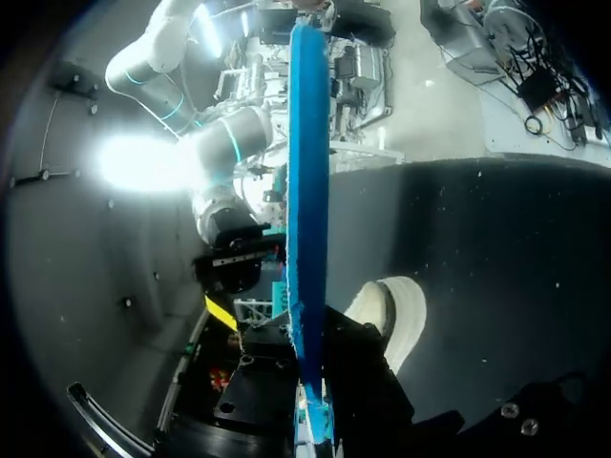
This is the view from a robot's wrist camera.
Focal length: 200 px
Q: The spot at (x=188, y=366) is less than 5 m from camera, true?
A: Yes.
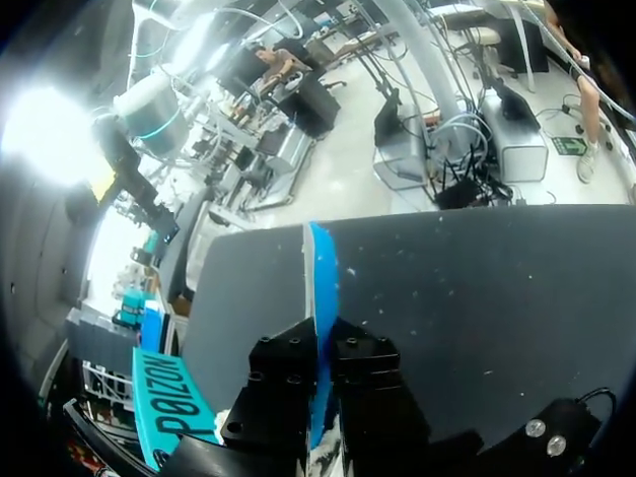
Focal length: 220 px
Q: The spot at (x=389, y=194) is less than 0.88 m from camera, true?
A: No.
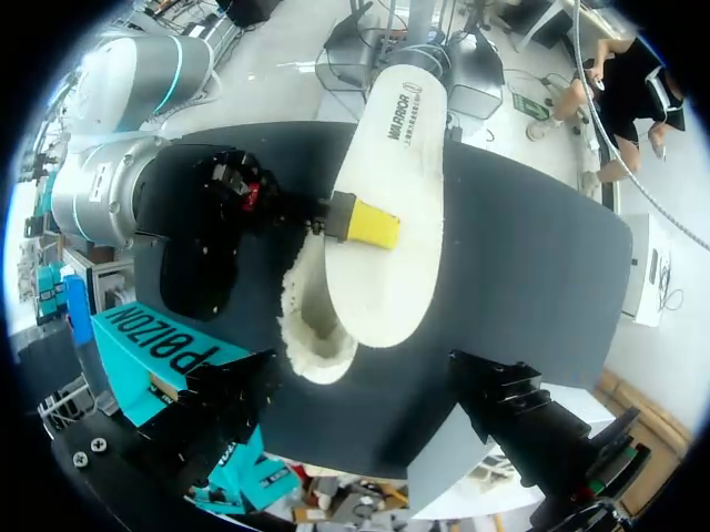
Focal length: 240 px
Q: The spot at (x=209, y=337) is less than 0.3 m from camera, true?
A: No.
